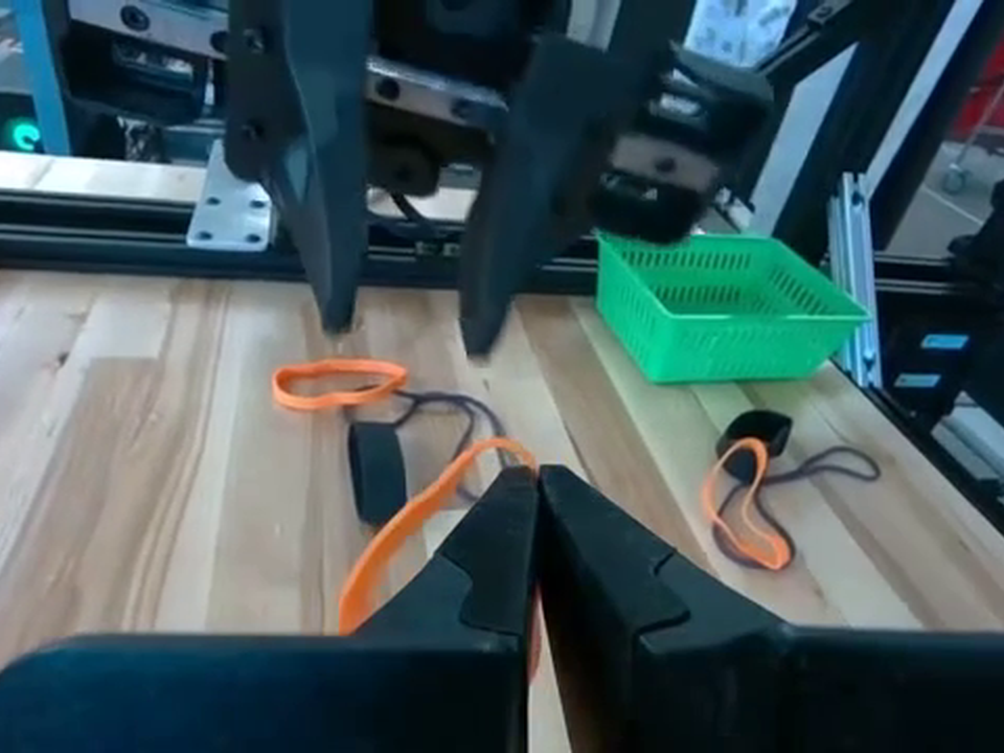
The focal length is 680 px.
The real-world width of the green basket is close to 6.6 inches.
From the lens, the green basket is about 15.4 inches away.
